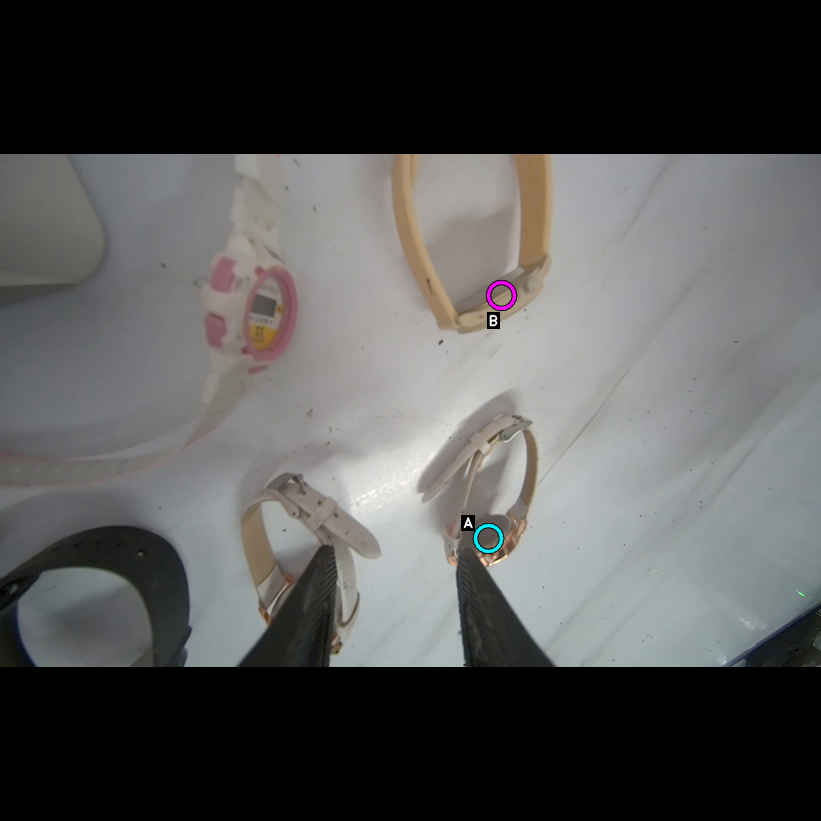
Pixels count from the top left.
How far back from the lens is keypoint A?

It's roughly 4.9 inches from the lens.

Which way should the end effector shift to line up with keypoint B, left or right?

Right for keypoint B.

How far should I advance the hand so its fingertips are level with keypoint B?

That'd be 1.0 inches.

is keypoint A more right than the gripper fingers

yes

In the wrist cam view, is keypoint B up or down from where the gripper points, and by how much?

3.0 inches up relative to the gripper axis.

